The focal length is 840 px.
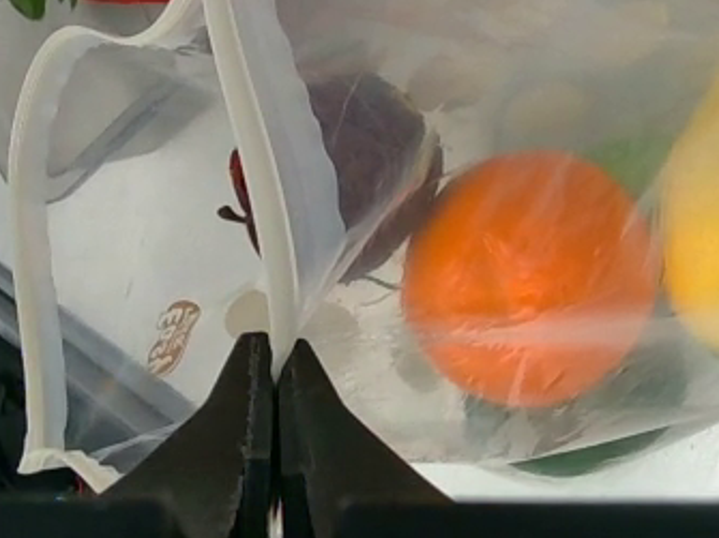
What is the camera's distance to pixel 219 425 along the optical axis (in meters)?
0.100

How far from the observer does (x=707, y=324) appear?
269 mm

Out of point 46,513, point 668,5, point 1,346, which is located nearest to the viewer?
point 46,513

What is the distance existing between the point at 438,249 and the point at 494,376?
4.5 centimetres

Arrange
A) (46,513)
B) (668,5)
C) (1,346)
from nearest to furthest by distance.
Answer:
(46,513), (668,5), (1,346)

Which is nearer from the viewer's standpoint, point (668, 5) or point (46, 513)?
point (46, 513)

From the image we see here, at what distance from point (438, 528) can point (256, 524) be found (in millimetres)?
46

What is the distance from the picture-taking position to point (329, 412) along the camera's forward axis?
0.106 metres

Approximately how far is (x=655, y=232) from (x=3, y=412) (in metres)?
0.490

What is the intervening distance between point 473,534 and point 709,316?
25.4 cm

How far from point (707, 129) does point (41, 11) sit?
1.234 feet

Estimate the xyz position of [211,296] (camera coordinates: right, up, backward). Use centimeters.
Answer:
(-8.6, -1.6, -48.4)

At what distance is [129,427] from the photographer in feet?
1.756

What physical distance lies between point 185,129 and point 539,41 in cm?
23.0

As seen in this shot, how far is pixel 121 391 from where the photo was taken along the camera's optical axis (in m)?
0.537

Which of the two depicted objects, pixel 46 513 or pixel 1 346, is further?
pixel 1 346

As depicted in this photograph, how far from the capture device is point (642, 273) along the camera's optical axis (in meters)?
0.268

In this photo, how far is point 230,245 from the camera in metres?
0.471

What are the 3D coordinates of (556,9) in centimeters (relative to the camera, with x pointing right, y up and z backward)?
(7.4, 9.8, -32.1)

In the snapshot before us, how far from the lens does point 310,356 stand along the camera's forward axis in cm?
13.1

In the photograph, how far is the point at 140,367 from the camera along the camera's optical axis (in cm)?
52.4

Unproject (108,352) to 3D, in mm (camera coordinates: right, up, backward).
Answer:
(-164, -55, -540)

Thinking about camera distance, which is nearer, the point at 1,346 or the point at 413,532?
the point at 413,532
